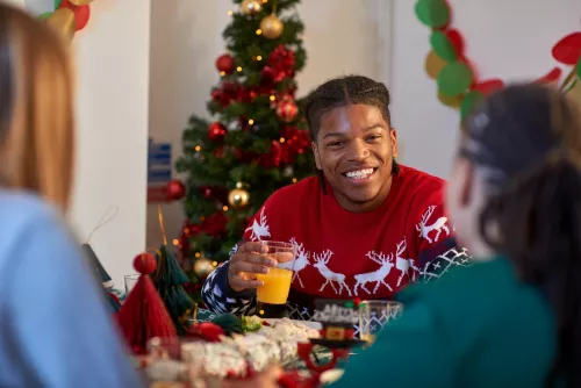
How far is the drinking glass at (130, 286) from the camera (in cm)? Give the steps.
Endpoints: (125, 274), (125, 297)
Real size ~ 4.6 cm
Size in the image = 297 - 274 = 23 px
Focal length ~ 770 px
Depth = focal length * real size / size in the image = 770 * 4.6 / 23 = 154.0 cm
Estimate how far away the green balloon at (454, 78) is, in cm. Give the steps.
Endpoints: (436, 79), (472, 79)
Real size ~ 21.0 cm
Size in the image = 472 - 436 = 36 px
Depth = focal length * real size / size in the image = 770 * 21.0 / 36 = 449.2 cm
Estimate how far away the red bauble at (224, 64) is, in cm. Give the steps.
Endpoints: (225, 53), (225, 73)
Real size ~ 10.9 cm
Size in the image = 73 - 53 = 20 px
Depth = focal length * real size / size in the image = 770 * 10.9 / 20 = 419.6 cm
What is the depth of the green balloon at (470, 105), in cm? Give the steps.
Endpoints: (481, 93), (460, 118)
Real size ~ 19.0 cm
Size in the image = sqrt((481 - 460)**2 + (118 - 93)**2) = 33 px
Depth = focal length * real size / size in the image = 770 * 19.0 / 33 = 443.3 cm
